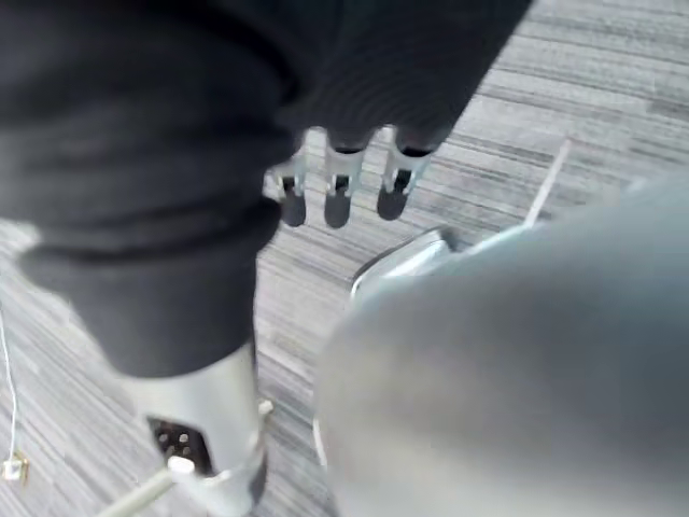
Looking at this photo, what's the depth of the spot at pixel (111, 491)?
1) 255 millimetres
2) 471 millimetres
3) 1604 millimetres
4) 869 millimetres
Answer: 4
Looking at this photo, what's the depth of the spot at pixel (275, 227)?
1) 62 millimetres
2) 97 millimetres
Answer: 1
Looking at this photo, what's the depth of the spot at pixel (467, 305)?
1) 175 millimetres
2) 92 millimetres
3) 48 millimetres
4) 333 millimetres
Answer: 2
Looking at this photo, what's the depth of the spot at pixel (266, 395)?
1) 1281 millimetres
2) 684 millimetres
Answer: 2
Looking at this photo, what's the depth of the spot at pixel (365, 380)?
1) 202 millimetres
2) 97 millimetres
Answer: 2
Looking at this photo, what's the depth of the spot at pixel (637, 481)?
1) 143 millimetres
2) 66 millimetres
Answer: 2
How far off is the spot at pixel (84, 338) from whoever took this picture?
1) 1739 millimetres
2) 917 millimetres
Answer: 2
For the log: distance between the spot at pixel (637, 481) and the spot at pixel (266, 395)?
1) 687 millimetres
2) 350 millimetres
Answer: 1
